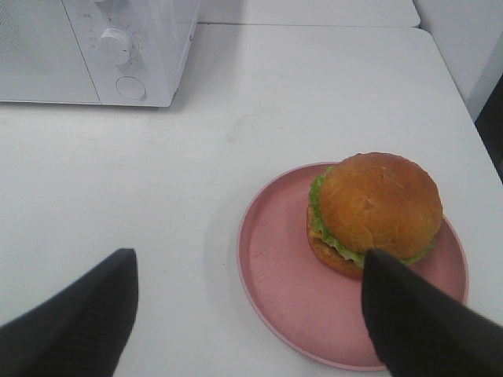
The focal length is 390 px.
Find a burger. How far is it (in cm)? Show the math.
Position in the image: (377, 206)
Opposite edges: (308, 233), (438, 191)
Size in the image = √((438 − 308)² + (233 − 191)²) = 137 px
True size ≈ 11.7 cm
Distance from the camera = focal length × true size ÷ size in the image = 390 × 11.7 ÷ 137 = 33.3 cm
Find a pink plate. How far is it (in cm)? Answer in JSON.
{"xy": [283, 268], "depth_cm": 38.2}
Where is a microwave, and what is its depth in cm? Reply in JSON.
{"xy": [119, 47], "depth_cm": 43.6}
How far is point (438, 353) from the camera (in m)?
0.080
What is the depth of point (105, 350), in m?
0.095
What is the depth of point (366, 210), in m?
0.321
